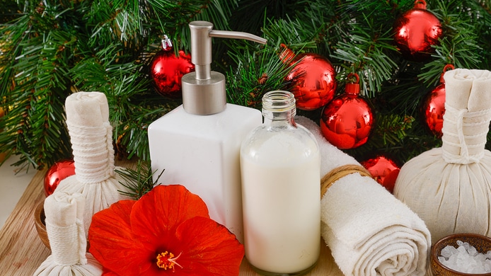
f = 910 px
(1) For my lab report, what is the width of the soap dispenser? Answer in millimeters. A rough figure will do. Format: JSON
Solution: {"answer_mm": 92}
